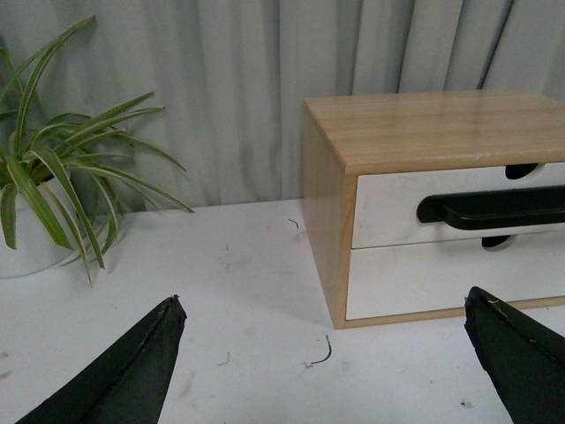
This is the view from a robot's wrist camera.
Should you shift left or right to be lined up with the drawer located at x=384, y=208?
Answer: Right
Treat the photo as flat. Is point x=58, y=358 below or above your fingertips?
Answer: Below
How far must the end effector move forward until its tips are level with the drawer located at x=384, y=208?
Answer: About 20.9 cm
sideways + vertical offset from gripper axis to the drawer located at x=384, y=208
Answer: 8.6 cm to the right, 8.6 cm down
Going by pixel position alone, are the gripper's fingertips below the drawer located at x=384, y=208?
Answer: Yes
